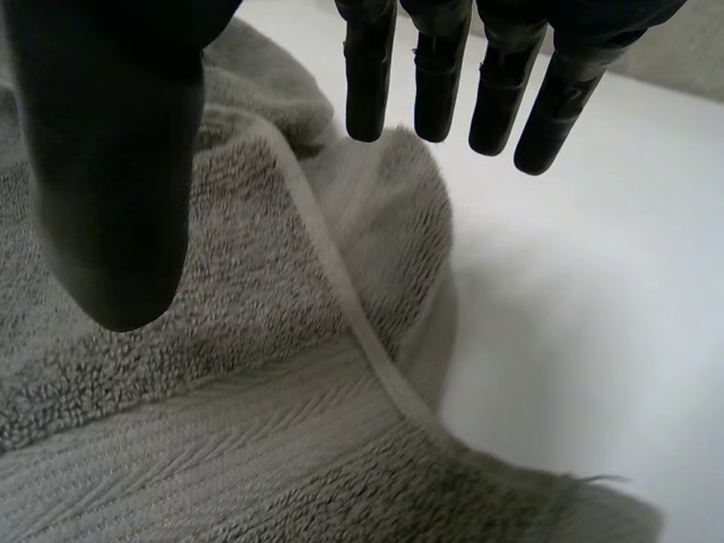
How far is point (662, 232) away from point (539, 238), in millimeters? 90mm
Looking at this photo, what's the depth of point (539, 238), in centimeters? 29.7cm
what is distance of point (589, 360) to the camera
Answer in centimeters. 23.1cm
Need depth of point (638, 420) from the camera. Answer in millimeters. 208mm
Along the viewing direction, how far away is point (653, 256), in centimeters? 28.5cm
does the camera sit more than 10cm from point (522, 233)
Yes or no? yes
